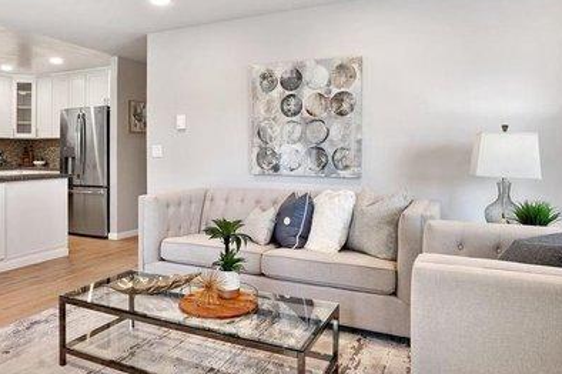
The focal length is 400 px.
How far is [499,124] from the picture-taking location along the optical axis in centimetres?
294

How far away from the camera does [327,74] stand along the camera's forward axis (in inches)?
132

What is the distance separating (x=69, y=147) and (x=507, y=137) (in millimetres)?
5338

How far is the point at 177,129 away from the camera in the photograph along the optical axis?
4042 millimetres

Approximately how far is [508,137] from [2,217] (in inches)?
169

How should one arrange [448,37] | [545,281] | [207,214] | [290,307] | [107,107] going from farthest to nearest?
1. [107,107]
2. [207,214]
3. [448,37]
4. [290,307]
5. [545,281]

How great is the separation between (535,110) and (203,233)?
103 inches

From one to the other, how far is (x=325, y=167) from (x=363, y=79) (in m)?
0.78

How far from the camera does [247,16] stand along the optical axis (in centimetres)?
363

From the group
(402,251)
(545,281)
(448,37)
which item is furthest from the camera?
(448,37)

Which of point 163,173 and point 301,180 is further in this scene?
point 163,173

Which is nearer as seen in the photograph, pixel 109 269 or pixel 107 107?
pixel 109 269

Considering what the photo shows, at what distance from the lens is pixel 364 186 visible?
3.33 m

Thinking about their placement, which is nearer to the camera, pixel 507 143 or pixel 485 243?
pixel 485 243

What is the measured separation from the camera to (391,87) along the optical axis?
10.5 ft

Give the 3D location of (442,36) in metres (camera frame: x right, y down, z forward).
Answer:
(1.22, -1.14, 3.03)

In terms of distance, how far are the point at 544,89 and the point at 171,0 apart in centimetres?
286

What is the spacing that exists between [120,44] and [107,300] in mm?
3468

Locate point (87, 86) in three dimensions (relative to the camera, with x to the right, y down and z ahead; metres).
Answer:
(-2.85, -1.49, 5.74)

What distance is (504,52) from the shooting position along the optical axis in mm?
2884

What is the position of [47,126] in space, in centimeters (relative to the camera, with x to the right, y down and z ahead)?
(-361, -94, 605)

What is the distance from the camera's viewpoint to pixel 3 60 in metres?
5.20

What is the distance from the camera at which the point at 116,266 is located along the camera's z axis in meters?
4.09
